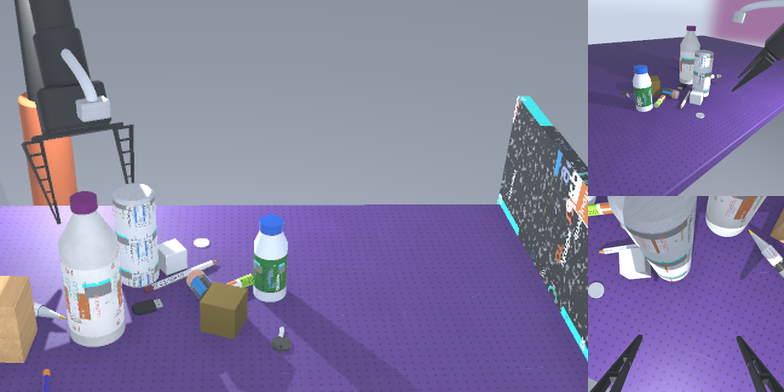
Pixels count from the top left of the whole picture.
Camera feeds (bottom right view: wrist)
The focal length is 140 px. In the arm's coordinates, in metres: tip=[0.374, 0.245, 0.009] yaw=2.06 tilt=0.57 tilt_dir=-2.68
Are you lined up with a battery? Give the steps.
Battery: pixel (596, 209)
Where the gripper would land: (688, 331)
Error right in the picture ≈ -0.136 m
Error up in the picture ≈ 0.172 m
Picture right, in the arm's axes = (cos(yaw), sin(yaw)) = (cos(2.06), sin(2.06)) = (-0.470, 0.883)
Picture up, in the arm's axes = (-sin(yaw), cos(yaw)) = (-0.883, -0.470)
Move = error right * picture right + error up * picture up = -0.136 * (-0.470, 0.883) + 0.172 * (-0.883, -0.470) = (-0.088, -0.201) m
Goal = tip + move = (0.374, 0.245) + (-0.088, -0.201) = (0.286, 0.044) m
Distance to move = sqrt((-0.088)^2 + (-0.201)^2) = 0.219 m
Lined up (within 0.02 m)? 0.219 >= 0.02, so no
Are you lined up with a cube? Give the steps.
Cube: pixel (634, 264)
Where the gripper would land: (688, 331)
Error right in the picture ≈ -0.070 m
Error up in the picture ≈ 0.085 m
Picture right, in the arm's axes = (cos(yaw), sin(yaw)) = (cos(2.06), sin(2.06)) = (-0.470, 0.883)
Picture up, in the arm's axes = (-sin(yaw), cos(yaw)) = (-0.883, -0.470)
Move = error right * picture right + error up * picture up = -0.070 * (-0.470, 0.883) + 0.085 * (-0.883, -0.470) = (-0.042, -0.102) m
Goal = tip + move = (0.374, 0.245) + (-0.042, -0.102) = (0.332, 0.143) m
Distance to move = sqrt((-0.042)^2 + (-0.102)^2) = 0.110 m
Lined up (within 0.02 m)? 0.110 >= 0.02, so no
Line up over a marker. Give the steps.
Marker: pixel (775, 258)
Where the gripper would land: (688, 331)
Error right in the picture ≈ 0.119 m
Error up in the picture ≈ 0.103 m
Picture right, in the arm's axes = (cos(yaw), sin(yaw)) = (cos(2.06), sin(2.06)) = (-0.470, 0.883)
Picture up, in the arm's axes = (-sin(yaw), cos(yaw)) = (-0.883, -0.470)
Move = error right * picture right + error up * picture up = 0.119 * (-0.470, 0.883) + 0.103 * (-0.883, -0.470) = (-0.147, 0.057) m
Goal = tip + move = (0.374, 0.245) + (-0.147, 0.057) = (0.227, 0.302) m
Distance to move = sqrt((-0.147)^2 + 0.057^2) = 0.158 m
Lined up before moving (within 0.02 m)? 0.158 >= 0.02, so no
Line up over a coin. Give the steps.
Coin: pixel (596, 290)
Where the gripper would land: (688, 331)
Error right in the picture ≈ -0.132 m
Error up in the picture ≈ 0.056 m
Picture right, in the arm's axes = (cos(yaw), sin(yaw)) = (cos(2.06), sin(2.06)) = (-0.470, 0.883)
Picture up, in the arm's axes = (-sin(yaw), cos(yaw)) = (-0.883, -0.470)
Move = error right * picture right + error up * picture up = -0.132 * (-0.470, 0.883) + 0.056 * (-0.883, -0.470) = (0.013, -0.143) m
Goal = tip + move = (0.374, 0.245) + (0.013, -0.143) = (0.387, 0.102) m
Distance to move = sqrt(0.013^2 + (-0.143)^2) = 0.144 m
Lined up before moving (within 0.02 m)? 0.144 >= 0.02, so no
